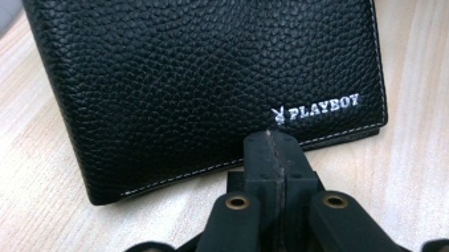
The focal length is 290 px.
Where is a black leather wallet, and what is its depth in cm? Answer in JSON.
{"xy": [192, 61], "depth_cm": 8.8}
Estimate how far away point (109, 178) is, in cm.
10.1
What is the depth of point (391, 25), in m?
0.142
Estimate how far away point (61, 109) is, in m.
0.087
